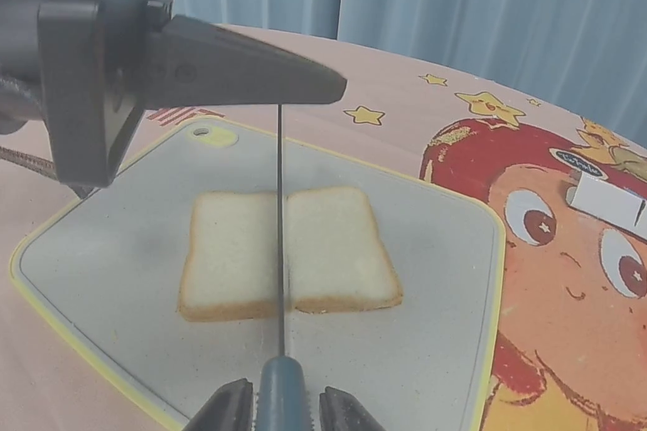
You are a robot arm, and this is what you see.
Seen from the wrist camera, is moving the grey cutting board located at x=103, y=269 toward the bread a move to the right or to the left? right
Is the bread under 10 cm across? yes
